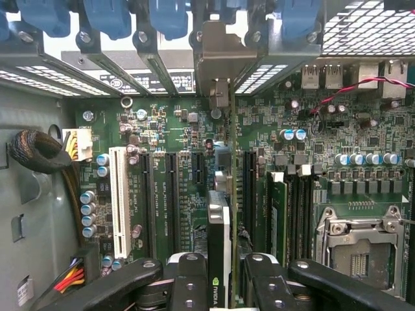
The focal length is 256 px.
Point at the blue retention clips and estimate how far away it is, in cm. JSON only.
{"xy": [107, 19], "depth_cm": 7.9}
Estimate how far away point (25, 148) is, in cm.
13.7
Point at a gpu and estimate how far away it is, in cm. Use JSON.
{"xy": [218, 226], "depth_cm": 13.0}
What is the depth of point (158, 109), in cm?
20.0
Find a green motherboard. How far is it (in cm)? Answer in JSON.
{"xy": [363, 129], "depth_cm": 20.6}
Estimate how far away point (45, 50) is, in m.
0.092
